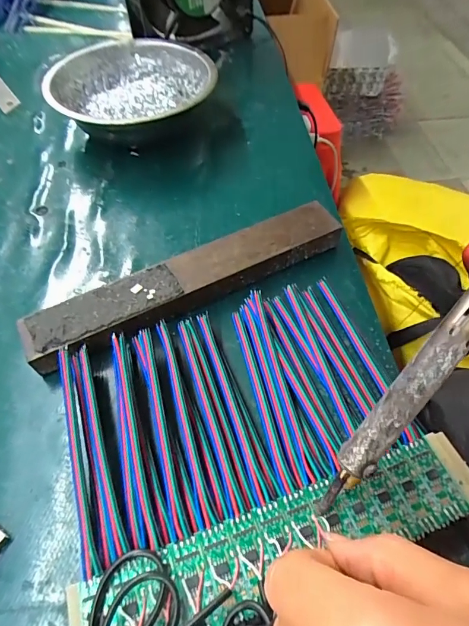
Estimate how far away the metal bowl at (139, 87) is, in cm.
32.7
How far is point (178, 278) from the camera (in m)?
0.221
